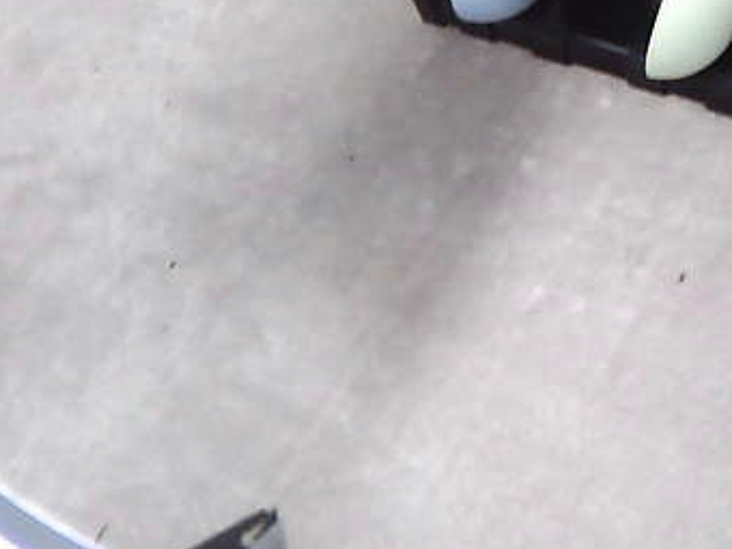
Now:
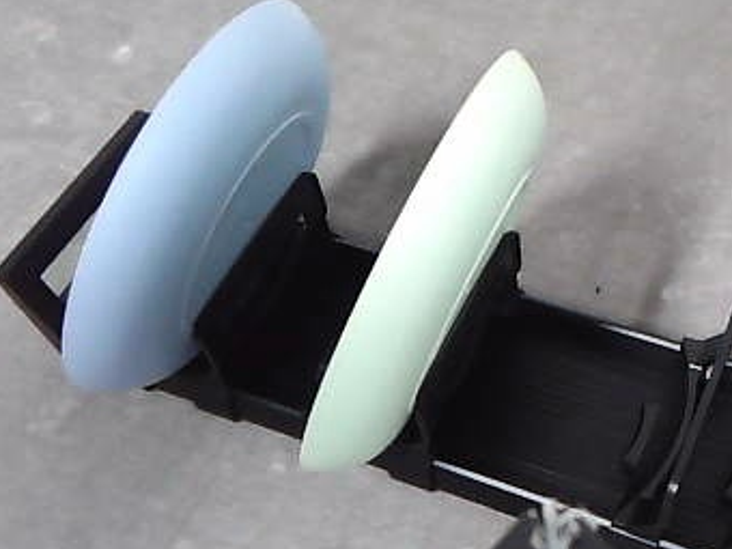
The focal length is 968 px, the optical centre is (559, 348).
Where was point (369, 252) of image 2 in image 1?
out of view
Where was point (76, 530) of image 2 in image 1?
[441, 151]
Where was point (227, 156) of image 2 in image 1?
out of view
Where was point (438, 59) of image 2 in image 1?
out of view
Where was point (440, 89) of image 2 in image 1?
out of view
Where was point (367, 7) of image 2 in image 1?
out of view
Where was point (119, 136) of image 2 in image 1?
out of view
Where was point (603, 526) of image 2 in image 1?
out of view
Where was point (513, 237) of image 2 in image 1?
out of view
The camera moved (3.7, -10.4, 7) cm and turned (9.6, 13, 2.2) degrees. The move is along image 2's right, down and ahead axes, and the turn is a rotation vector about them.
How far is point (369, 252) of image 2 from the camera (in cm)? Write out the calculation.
Same point in image 1: out of view, so can't triangulate
Depth by eye ≈ 53.2 cm
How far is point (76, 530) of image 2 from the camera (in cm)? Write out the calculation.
Same point in image 1: (441, 151)
Lens distortion: small
Corrected for the turn = (441, 151) rotated by (-9.6, -13, -2.2) degrees = (207, 319)
Disparity in y = 319 − 530 = -211 px
Pixels from centre = 319 − 348 = -29 px
Depth = (focal length × move down − pixels from centre × move ahead) ÷ disparity = (968 × (-10.4) − (-29) × 7) ÷ (-211) = (-10067.2 − (-203)) ÷ (-211) = -9864.2 ÷ (-211) = 46.7 cm
